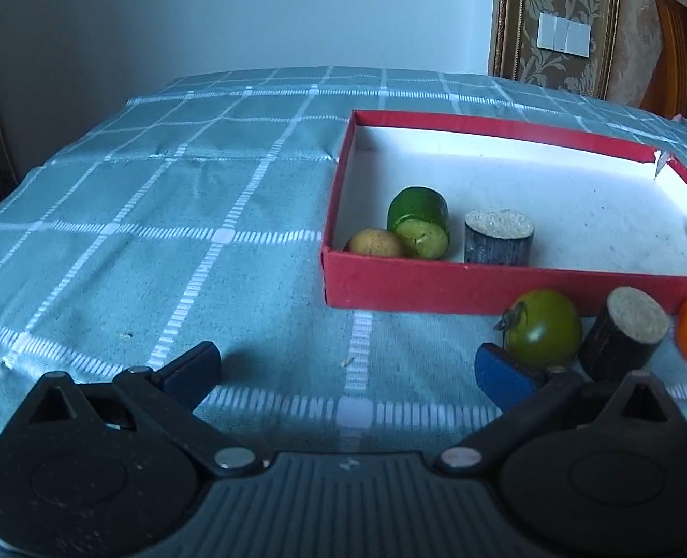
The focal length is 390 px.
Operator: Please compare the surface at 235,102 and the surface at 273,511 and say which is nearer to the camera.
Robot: The surface at 273,511
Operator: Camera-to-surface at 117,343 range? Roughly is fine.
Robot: 162 mm
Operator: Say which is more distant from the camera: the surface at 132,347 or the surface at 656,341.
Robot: The surface at 132,347
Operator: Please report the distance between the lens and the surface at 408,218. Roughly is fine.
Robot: 185 mm
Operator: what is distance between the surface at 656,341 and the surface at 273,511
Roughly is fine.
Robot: 154 mm
